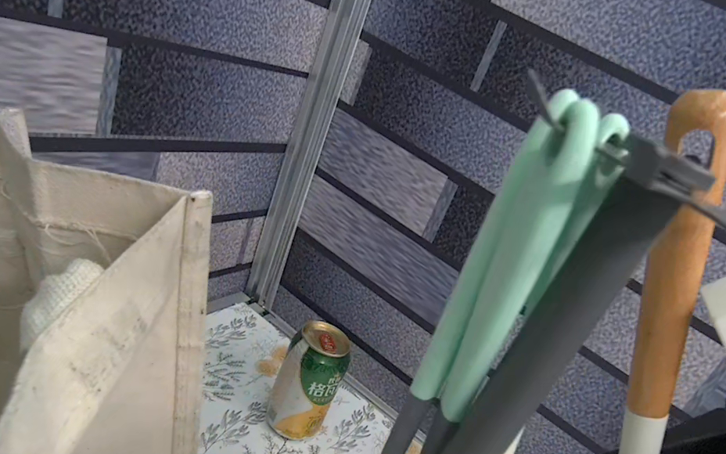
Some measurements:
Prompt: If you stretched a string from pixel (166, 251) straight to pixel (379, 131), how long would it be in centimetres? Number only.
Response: 51.3

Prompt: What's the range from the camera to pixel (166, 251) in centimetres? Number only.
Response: 22.9

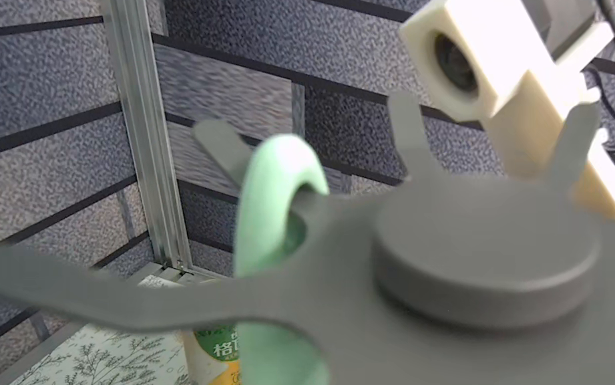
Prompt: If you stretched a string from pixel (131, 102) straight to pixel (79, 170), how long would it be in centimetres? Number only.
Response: 9.9

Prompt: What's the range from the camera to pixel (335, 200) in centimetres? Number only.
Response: 8.4

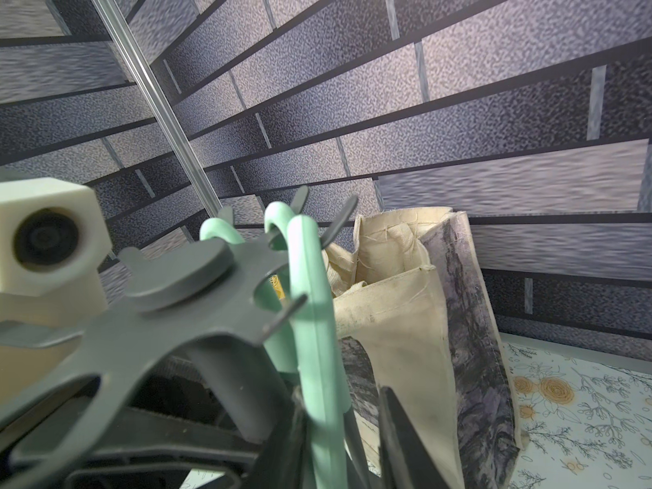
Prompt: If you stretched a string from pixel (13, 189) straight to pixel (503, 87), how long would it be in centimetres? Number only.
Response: 44.3

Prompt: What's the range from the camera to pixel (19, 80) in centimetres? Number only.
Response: 56.1

